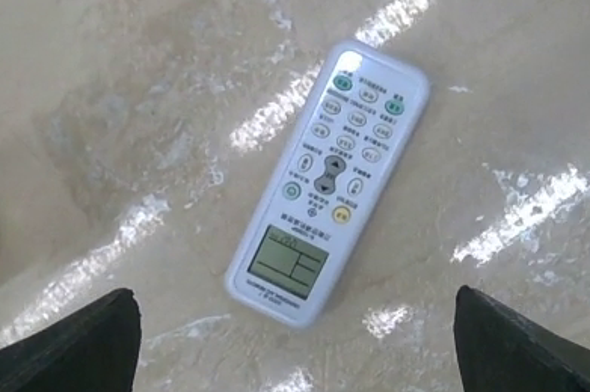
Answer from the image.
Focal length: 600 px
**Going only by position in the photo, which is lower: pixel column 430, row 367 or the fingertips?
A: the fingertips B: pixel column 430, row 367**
B

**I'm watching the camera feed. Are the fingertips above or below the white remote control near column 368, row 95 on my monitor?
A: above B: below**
B

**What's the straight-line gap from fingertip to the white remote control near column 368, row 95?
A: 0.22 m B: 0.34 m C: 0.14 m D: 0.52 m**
C

